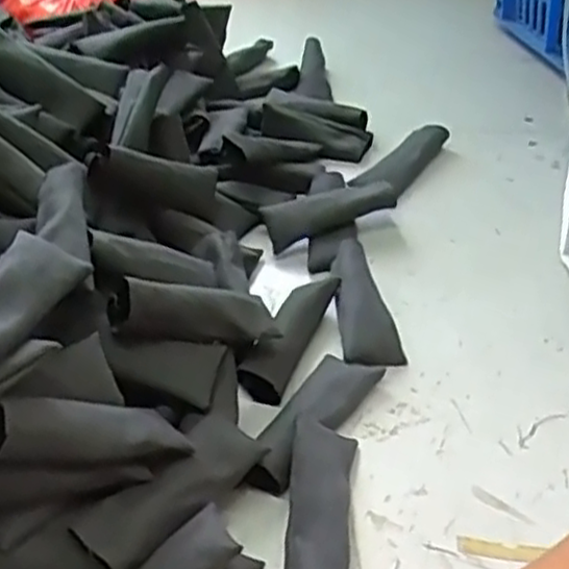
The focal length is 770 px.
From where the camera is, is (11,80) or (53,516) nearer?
(53,516)

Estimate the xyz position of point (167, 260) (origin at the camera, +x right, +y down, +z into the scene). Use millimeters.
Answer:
(-77, -16, 507)

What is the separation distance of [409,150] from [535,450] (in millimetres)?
321

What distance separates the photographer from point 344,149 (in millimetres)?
710

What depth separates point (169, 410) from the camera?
45.9cm

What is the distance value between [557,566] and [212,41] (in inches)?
26.82

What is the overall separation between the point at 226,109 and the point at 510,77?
334 millimetres

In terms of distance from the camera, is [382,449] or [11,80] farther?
[11,80]

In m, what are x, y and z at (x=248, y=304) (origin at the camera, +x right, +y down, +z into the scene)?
(-0.023, 0.013, 0.484)

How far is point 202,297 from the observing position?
46.0 cm

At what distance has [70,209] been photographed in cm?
46.2

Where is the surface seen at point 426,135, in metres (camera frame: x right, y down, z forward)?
(0.129, -0.135, 0.696)

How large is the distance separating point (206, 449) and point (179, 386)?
0.045m

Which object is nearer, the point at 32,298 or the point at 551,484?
the point at 32,298

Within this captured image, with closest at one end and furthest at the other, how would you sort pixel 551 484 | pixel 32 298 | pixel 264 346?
1. pixel 32 298
2. pixel 551 484
3. pixel 264 346

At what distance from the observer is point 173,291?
0.451 metres

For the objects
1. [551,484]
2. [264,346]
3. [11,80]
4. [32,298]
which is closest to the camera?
[32,298]

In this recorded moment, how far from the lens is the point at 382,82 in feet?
3.493

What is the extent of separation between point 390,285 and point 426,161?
0.175m

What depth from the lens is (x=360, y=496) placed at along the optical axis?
443 millimetres

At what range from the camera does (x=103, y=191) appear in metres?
0.562

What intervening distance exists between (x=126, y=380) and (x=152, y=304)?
1.81 inches

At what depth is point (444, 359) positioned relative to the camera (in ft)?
1.678
